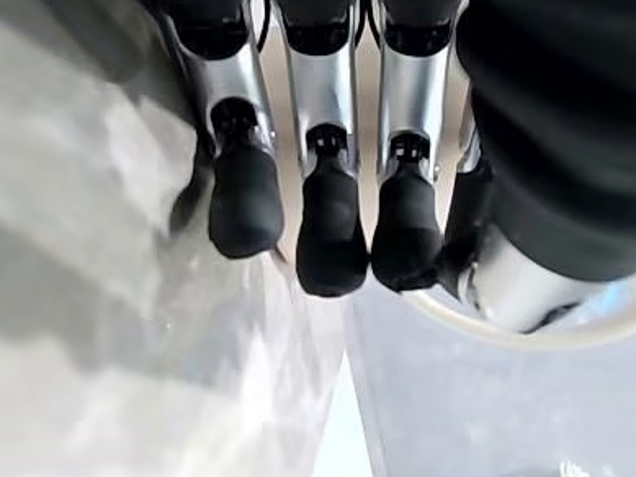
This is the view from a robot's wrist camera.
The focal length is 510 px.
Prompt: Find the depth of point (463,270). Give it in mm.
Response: It's about 109 millimetres away.

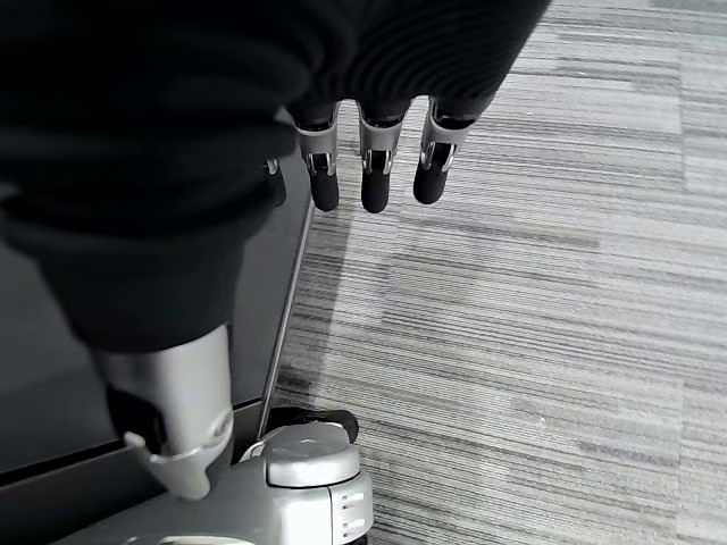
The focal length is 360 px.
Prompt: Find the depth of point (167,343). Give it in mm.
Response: It's about 73 millimetres away.

